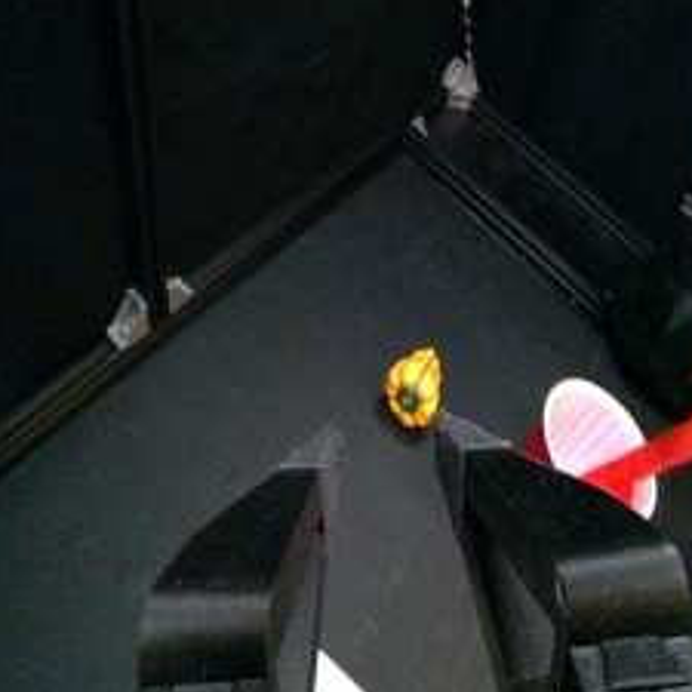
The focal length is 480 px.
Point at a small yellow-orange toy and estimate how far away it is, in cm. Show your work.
Position in the image: (413, 385)
Edge pixels: (385, 387), (438, 387)
Apparent span = 438 - 385 = 53 px
Physical span ≈ 5.0 cm
Distance = focal length × physical span / apparent span = 480 × 5.0 / 53 = 45.3 cm
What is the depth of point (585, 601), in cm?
7.1
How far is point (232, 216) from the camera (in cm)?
49.1
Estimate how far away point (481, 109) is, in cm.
82.7
